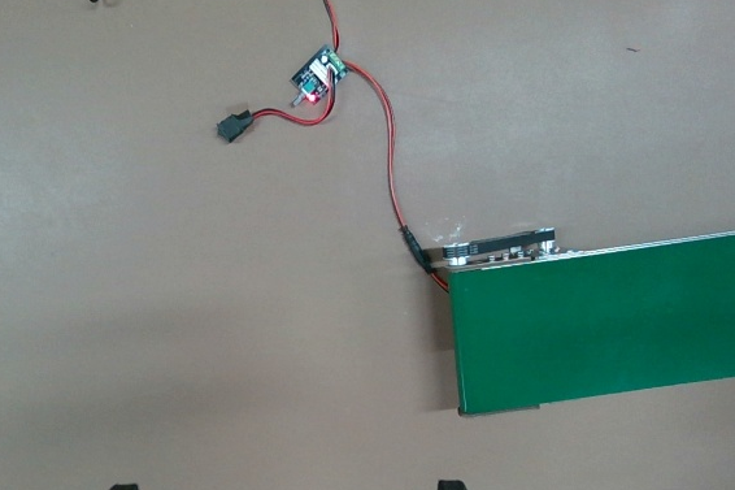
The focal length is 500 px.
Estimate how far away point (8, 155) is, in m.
0.53
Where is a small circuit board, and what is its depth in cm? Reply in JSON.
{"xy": [323, 66], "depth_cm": 50.6}
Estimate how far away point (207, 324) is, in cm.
56.6
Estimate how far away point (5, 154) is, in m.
0.53
